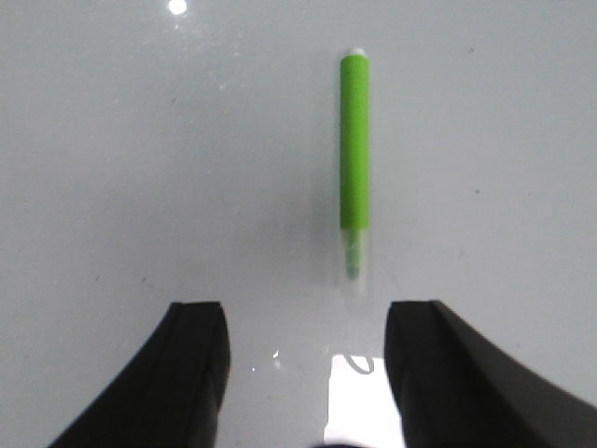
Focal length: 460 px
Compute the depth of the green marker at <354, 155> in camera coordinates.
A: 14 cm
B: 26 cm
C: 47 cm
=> B: 26 cm
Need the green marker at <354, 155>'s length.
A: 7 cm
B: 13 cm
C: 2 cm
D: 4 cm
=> B: 13 cm
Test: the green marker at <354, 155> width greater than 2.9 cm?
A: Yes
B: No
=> B: No
